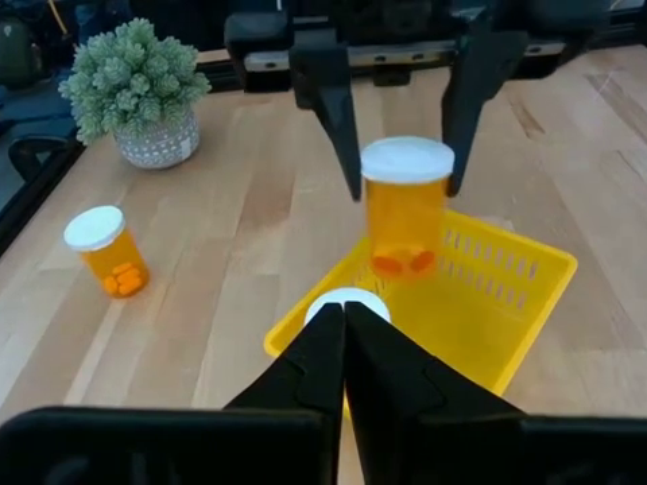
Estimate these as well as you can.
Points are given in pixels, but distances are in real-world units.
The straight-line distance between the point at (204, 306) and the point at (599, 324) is 269 mm.
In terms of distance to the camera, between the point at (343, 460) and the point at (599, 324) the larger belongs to the point at (599, 324).
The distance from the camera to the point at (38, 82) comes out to 2957 mm.
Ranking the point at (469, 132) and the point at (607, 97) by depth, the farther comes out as the point at (607, 97).
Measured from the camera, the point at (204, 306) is 328 mm away.
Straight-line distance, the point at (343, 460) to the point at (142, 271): 213 mm.
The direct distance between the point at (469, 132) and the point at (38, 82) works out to 3621 mm.
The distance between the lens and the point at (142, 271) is 345 mm.
